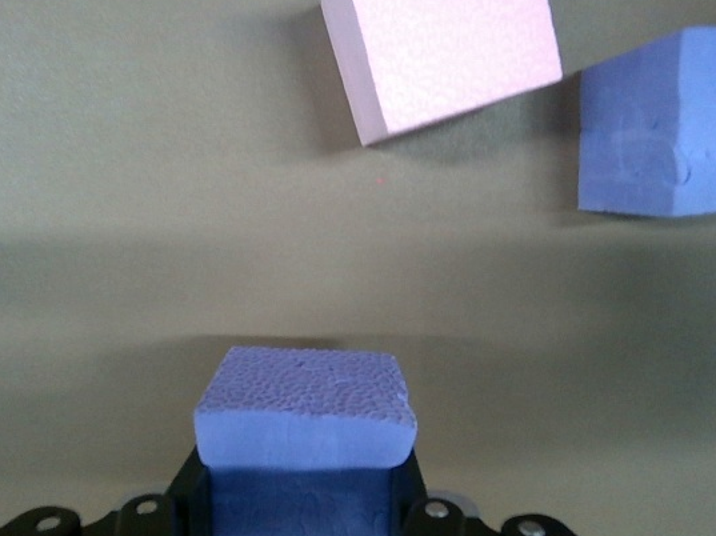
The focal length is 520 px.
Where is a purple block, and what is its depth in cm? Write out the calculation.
Position in the image: (296, 411)
Edges: (198, 406), (414, 414)
Span in pixels = √((414 - 198)² + (414 - 406)²) = 216 px
True span ≈ 5.6 cm
Distance = focal length · true span / span in pixels = 520 · 5.6 / 216 = 13.5 cm
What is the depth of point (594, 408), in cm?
25.8
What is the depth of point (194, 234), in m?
0.222
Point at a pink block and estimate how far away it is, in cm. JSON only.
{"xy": [438, 39], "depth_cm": 15.6}
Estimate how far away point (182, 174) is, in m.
0.216
